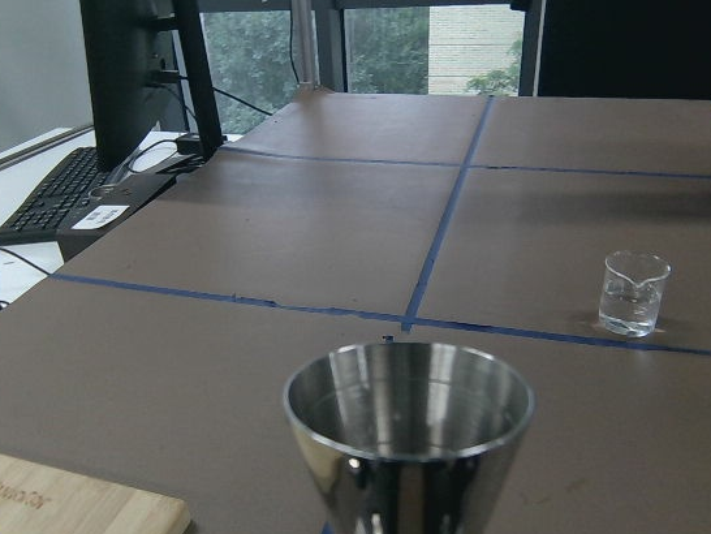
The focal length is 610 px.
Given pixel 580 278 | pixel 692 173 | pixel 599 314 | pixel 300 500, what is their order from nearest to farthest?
pixel 300 500 < pixel 599 314 < pixel 580 278 < pixel 692 173

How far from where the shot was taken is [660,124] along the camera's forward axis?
0.996 m

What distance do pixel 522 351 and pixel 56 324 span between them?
42.9 centimetres

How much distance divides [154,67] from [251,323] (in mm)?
640

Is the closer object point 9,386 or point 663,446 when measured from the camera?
point 663,446

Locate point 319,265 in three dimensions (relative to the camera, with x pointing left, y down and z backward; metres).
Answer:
(0.038, -0.002, -0.649)

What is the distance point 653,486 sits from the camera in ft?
1.236

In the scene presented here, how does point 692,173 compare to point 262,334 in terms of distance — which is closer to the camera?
point 262,334

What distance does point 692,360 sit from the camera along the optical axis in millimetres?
481

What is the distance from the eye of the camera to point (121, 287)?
0.630 metres

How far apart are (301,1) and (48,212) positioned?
62.2 centimetres

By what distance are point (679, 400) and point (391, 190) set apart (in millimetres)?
466

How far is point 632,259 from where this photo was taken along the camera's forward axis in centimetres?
52.1

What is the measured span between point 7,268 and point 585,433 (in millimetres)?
833

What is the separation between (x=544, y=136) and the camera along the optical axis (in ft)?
3.201

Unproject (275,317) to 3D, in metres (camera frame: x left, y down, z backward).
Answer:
(0.075, 0.047, -0.566)

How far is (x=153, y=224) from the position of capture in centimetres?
76.1

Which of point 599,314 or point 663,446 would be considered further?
point 599,314

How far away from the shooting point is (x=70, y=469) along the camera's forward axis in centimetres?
41.6

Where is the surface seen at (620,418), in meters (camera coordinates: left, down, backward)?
(-0.189, 0.108, -0.429)

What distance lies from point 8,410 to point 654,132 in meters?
0.954

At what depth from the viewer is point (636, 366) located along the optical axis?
0.478 meters

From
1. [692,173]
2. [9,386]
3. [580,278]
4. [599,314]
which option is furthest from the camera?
[692,173]
